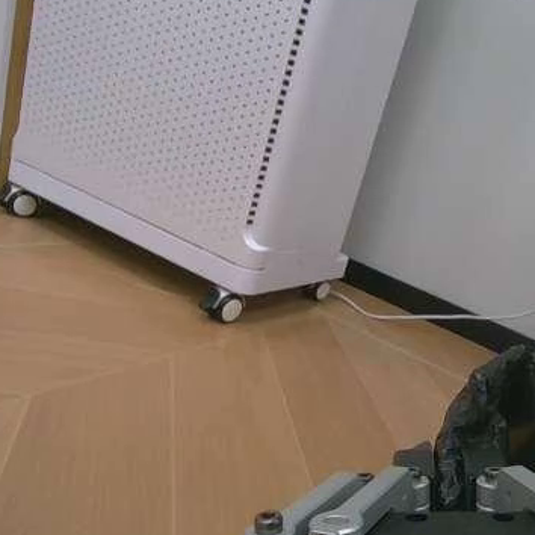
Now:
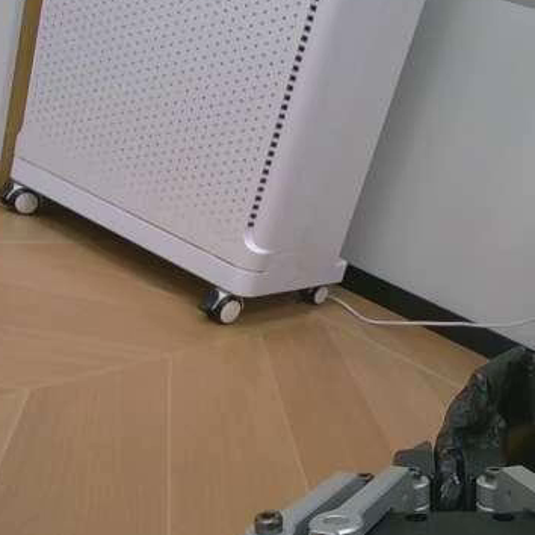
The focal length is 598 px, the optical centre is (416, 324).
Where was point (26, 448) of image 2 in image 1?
[28, 454]
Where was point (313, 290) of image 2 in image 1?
[315, 286]
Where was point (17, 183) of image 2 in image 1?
[15, 185]
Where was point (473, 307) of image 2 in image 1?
[475, 300]
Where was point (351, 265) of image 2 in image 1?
[352, 260]
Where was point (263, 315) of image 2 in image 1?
[265, 312]
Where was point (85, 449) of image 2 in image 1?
[88, 454]
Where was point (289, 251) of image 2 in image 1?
[289, 248]
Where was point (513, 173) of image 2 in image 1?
[513, 163]
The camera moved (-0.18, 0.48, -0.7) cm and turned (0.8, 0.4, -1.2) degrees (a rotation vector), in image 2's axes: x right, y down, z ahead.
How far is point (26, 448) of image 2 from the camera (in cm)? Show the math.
In image 1: (28, 454)
Lens distortion: small
With the camera's turn undone = (28, 454) rotated by (-0.8, -0.4, 1.2) degrees = (18, 455)
Disparity in x = 18 - 26 = -8 px, too small to triangulate
Estimated depth ≈ 54.3 cm
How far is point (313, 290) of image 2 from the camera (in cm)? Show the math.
In image 1: (315, 286)
Lens distortion: small
With the camera's turn undone = (315, 286) rotated by (-0.8, -0.4, 1.2) degrees = (312, 292)
Disparity in y = 292 - 290 = 2 px, too small to triangulate
Estimated depth ≈ 119.8 cm
